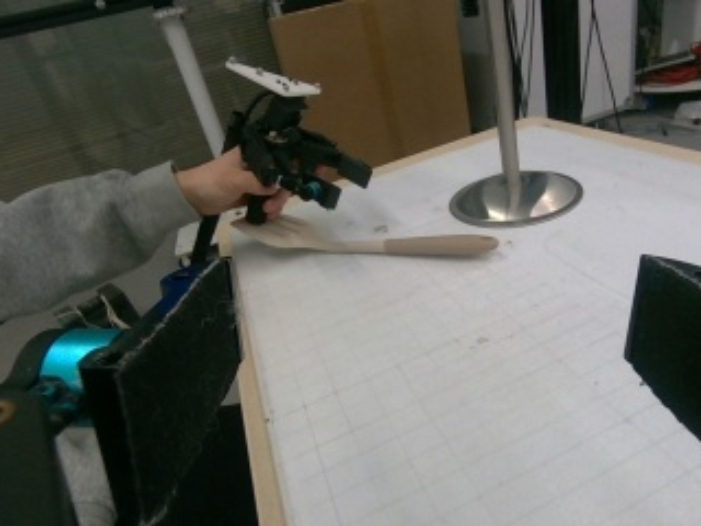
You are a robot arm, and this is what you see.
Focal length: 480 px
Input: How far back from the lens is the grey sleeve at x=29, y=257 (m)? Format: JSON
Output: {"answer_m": 0.467}
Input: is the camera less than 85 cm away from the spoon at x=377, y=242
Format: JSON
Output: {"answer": true}
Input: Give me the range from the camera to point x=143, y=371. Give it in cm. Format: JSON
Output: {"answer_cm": 6.7}
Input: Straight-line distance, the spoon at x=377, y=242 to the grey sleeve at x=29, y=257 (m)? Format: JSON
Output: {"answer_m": 0.334}
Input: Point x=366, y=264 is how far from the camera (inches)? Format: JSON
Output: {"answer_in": 19.2}
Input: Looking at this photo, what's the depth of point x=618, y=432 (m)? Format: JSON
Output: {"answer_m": 0.248}
